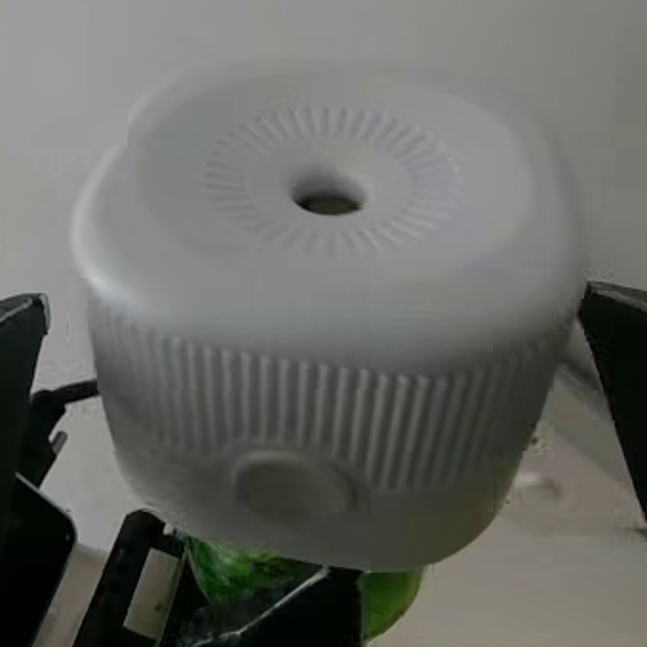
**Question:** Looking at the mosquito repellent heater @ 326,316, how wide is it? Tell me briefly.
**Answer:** My estimate is 5.4 centimetres.

